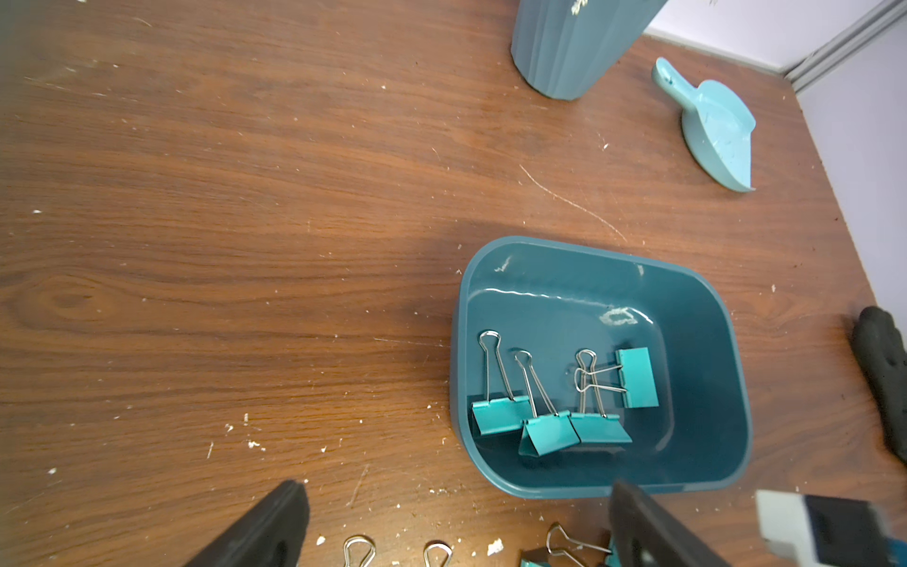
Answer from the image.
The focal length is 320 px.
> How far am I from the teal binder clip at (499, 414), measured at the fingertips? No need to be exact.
165 mm
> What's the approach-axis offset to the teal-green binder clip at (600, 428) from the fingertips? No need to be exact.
136 mm
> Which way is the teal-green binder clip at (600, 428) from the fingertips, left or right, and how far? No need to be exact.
Right by 126 mm
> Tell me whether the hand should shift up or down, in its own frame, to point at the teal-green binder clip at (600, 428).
Down
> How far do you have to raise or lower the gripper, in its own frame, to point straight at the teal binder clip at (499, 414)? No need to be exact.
Down by 100 mm
